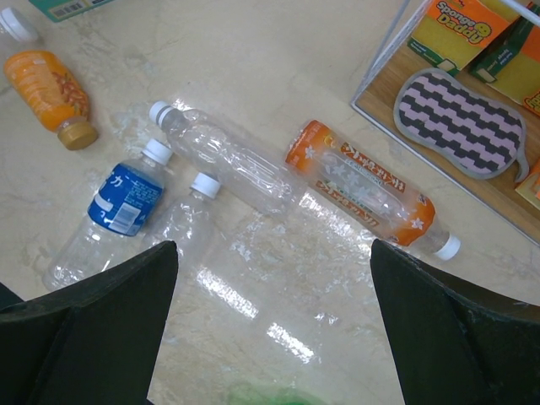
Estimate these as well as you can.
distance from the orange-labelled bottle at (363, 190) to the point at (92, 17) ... 42.8 cm
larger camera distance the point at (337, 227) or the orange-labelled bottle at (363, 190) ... the point at (337, 227)
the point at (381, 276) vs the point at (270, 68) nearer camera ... the point at (381, 276)
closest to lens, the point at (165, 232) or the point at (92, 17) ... the point at (165, 232)
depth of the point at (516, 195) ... 39.6 cm
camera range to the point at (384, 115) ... 40.8 cm
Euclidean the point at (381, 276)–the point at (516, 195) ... 36.4 cm
